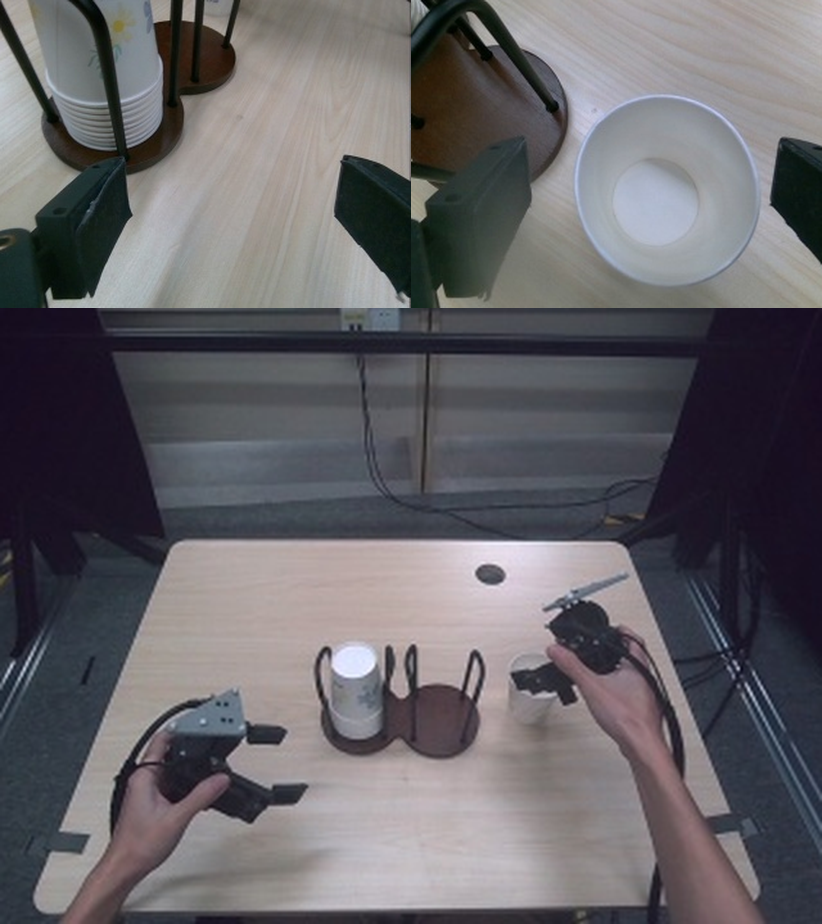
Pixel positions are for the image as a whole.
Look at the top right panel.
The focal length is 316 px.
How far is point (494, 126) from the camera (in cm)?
20.4
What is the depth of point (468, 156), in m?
0.199
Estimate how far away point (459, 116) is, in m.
0.207
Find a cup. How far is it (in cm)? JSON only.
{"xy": [667, 186], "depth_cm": 19.7}
